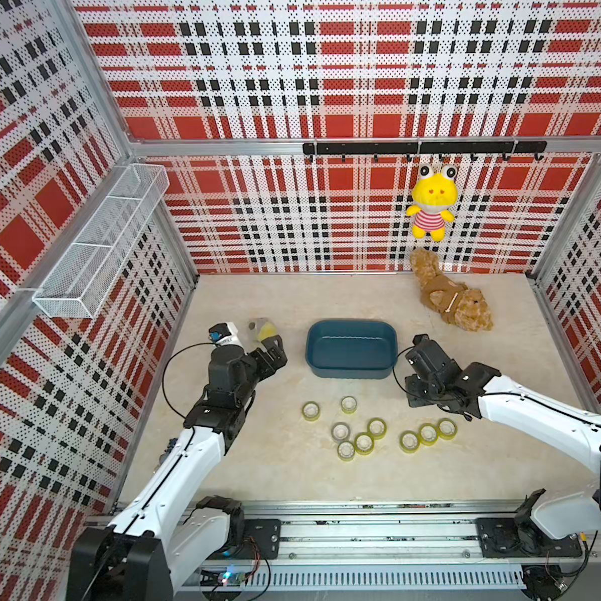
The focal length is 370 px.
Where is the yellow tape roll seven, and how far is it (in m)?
(409, 442), 0.877 m
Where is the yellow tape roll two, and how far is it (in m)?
(348, 404), 0.939 m
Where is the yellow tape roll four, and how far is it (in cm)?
(376, 427), 90.4 cm
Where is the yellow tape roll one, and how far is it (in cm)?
(310, 411), 92.4 cm
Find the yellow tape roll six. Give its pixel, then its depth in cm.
(364, 442), 87.9 cm
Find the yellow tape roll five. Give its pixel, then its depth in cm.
(345, 451), 86.9 cm
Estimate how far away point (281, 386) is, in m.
0.980
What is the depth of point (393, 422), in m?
0.912
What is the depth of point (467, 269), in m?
1.275
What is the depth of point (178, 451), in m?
0.530
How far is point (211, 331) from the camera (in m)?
0.732
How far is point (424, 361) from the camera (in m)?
0.664
